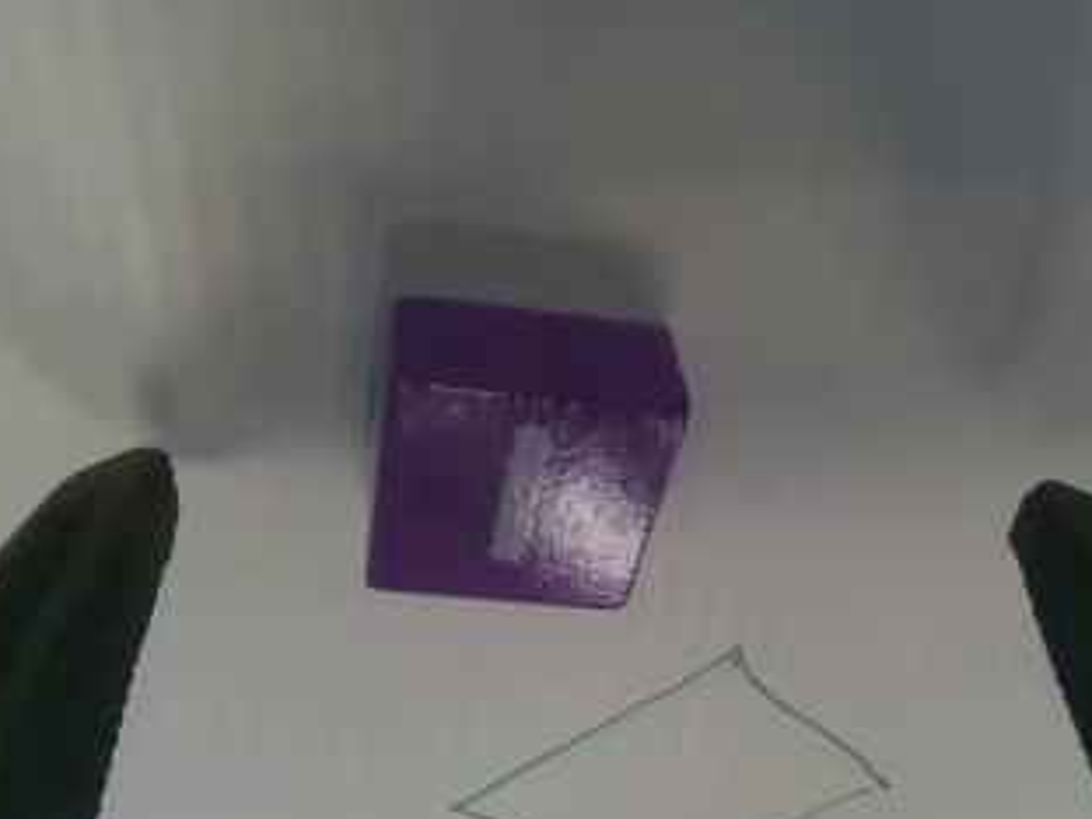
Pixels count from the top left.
[request] Is the block seen at <533, 400> wider than 1.7 cm across? Return a boolean.
[reply] True
[request] Pretend the robot grabs the square seen at <705, 771> and brings it to the block seen at <533, 400>. Does the gripper carry it left or right in the frame?
[reply] Left.
[request] Judging by the image, which way, down or up, should the square seen at <705, 771> go to reach the block seen at <533, 400>?
[reply] Up.
[request] Against the square seen at <705, 771>, is the block seen at <533, 400> nearer to or farther from the camera? Reply closer or farther.
[reply] Closer.
